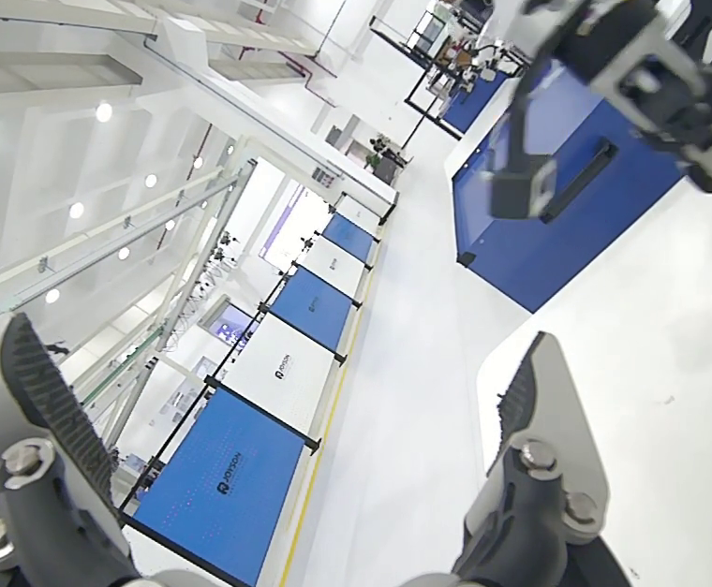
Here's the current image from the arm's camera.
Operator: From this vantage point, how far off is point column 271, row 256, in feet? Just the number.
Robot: 23
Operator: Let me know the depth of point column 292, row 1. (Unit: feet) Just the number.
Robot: 26
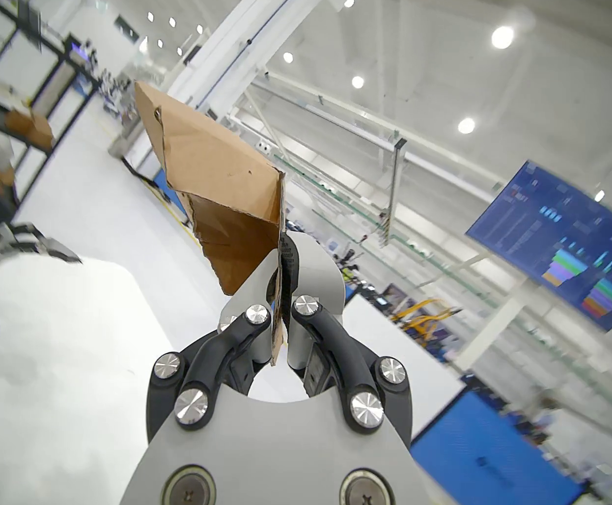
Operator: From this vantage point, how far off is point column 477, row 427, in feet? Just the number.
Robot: 7
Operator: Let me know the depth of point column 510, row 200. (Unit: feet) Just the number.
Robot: 9
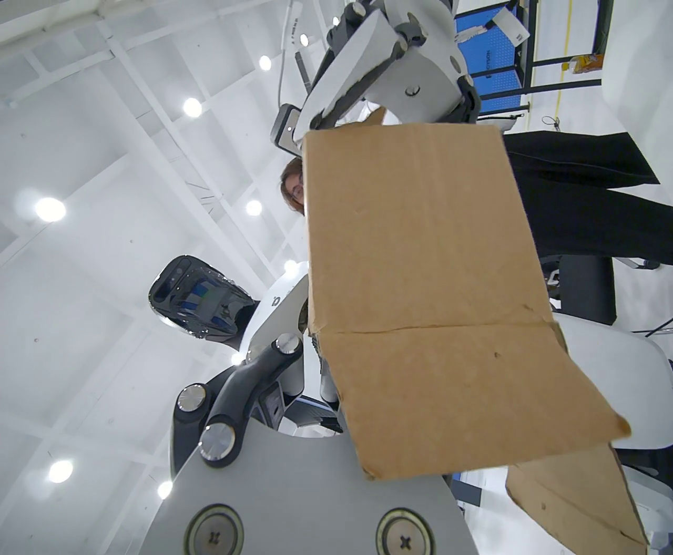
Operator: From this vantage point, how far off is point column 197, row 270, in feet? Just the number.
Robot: 2
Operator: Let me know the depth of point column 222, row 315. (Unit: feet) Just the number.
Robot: 2
